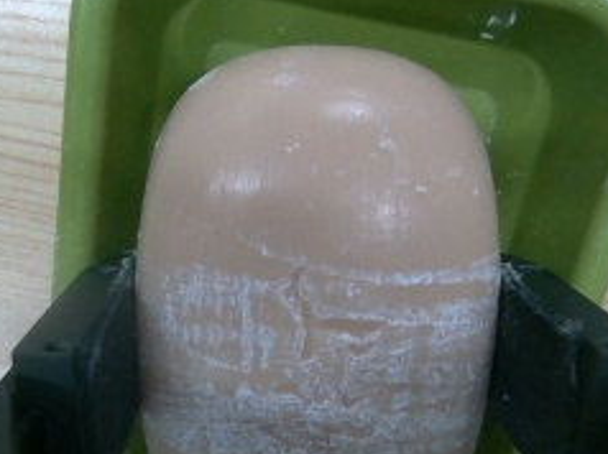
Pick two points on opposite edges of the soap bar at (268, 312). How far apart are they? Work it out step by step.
Physical size ~ 5.1 cm
Opposite edges: (139, 312), (494, 312)
Apparent size = 494 - 139 = 355 px
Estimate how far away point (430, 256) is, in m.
0.073
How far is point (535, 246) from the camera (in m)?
0.115
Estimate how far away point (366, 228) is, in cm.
7.0
